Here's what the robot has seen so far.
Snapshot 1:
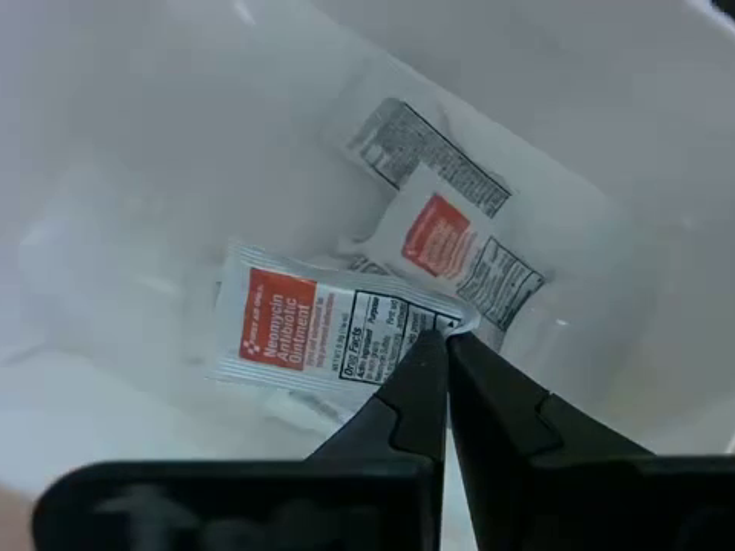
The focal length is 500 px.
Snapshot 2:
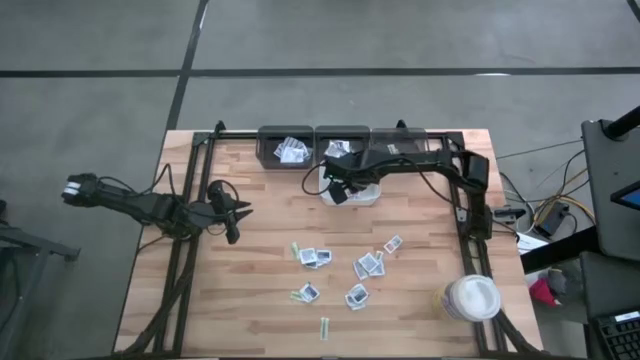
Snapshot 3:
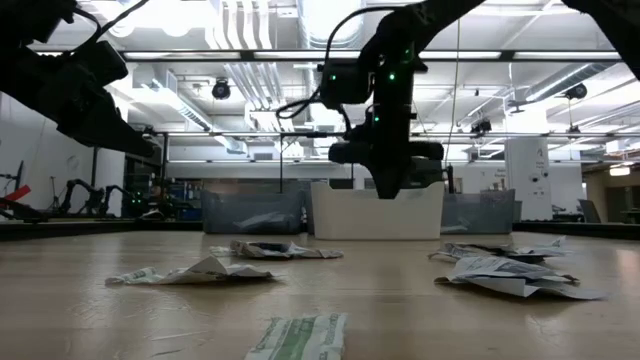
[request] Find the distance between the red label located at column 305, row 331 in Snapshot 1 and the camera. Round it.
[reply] 0.15 m
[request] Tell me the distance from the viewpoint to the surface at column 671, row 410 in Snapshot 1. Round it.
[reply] 0.17 m
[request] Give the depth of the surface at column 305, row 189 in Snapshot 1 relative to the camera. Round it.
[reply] 0.16 m
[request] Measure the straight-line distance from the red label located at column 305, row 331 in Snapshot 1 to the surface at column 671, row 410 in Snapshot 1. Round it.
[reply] 0.13 m
